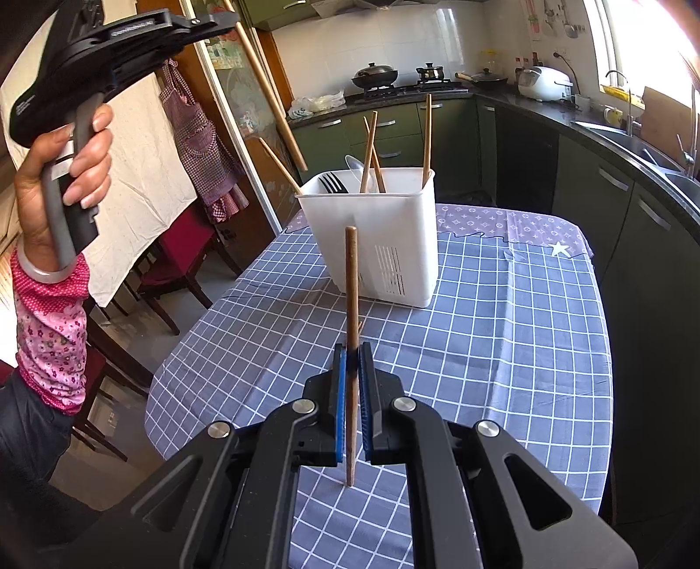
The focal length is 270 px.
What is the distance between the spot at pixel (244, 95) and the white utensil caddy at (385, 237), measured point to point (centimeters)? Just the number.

145.5

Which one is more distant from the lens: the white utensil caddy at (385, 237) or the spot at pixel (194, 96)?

spot at pixel (194, 96)

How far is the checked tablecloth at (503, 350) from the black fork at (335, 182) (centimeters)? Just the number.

27.3

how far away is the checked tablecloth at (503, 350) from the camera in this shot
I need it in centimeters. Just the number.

25.1

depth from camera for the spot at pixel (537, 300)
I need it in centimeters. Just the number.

28.1

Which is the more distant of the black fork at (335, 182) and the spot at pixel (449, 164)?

spot at pixel (449, 164)

